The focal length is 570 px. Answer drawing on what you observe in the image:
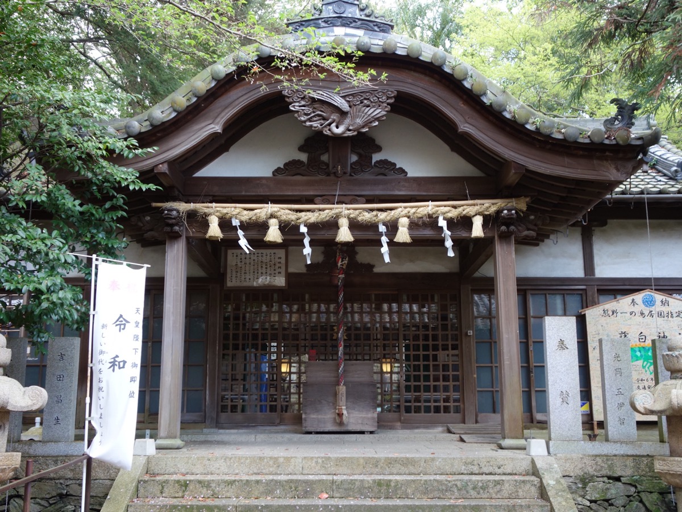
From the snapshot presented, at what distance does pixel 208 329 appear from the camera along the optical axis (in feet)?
32.2

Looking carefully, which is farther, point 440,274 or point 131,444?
point 440,274

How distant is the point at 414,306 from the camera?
33.1ft

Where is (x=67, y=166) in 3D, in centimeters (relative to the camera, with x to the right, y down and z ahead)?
(-330, -108, 691)

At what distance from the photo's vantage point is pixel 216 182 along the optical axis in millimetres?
8094

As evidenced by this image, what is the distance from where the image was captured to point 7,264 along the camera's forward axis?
6.40m

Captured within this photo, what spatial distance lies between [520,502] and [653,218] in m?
6.18

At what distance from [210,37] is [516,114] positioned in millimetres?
4168

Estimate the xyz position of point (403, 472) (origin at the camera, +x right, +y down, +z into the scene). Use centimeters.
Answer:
(71, 248, 655)

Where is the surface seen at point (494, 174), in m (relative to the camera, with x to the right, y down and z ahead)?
(2.19, -1.16, 8.13)

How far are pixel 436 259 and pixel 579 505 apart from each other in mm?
4712

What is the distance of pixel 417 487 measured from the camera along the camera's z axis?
6270 mm

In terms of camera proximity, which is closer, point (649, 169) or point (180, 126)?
point (180, 126)

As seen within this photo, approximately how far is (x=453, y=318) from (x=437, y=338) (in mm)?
457

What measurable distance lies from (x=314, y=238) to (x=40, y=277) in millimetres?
3516

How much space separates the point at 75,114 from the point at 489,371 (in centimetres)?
747

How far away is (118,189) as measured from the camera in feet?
25.1

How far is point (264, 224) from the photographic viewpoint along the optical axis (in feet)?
26.2

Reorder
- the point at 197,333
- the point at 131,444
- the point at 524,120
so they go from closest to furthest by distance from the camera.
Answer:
the point at 131,444
the point at 524,120
the point at 197,333

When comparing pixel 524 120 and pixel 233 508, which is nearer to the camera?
pixel 233 508

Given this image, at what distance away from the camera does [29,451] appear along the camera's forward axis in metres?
6.72

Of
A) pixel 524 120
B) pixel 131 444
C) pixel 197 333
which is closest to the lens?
pixel 131 444

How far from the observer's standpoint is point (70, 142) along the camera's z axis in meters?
6.83
